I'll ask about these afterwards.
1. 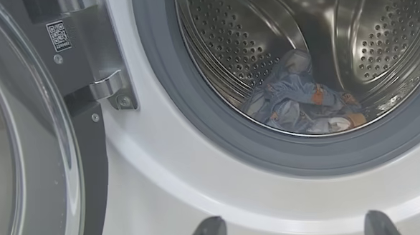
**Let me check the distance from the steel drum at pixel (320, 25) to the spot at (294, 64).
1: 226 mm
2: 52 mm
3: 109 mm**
3

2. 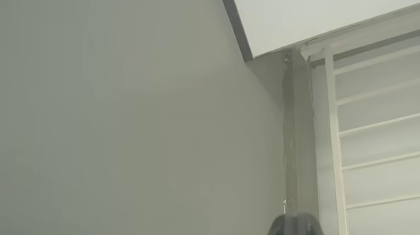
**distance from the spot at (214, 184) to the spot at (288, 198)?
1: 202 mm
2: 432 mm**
2

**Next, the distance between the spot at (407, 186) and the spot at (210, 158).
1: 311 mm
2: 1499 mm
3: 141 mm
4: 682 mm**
4

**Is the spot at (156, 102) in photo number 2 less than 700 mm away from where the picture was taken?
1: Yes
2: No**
2

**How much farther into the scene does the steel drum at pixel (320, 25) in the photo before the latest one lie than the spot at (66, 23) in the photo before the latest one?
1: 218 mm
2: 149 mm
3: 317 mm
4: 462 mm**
3

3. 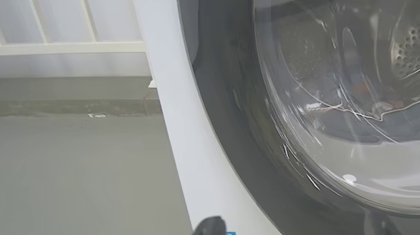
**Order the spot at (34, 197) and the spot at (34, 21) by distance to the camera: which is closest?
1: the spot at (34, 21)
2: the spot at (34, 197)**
2

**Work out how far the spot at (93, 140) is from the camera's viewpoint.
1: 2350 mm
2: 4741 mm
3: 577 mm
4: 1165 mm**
4

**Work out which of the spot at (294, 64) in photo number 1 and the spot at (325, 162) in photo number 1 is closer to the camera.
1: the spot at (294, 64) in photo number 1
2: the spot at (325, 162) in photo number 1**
2

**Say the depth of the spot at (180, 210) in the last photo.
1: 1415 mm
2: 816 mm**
2

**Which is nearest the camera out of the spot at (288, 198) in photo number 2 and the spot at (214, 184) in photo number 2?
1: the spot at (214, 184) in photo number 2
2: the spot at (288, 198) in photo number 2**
1

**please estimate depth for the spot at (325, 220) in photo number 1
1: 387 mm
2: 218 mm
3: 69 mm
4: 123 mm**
1

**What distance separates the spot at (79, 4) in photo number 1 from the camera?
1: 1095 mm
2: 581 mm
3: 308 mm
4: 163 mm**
3

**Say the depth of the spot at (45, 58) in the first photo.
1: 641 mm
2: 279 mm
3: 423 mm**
2

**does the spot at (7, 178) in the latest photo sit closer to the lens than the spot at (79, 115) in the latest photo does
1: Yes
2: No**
1

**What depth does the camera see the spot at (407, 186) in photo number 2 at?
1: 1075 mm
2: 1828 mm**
1

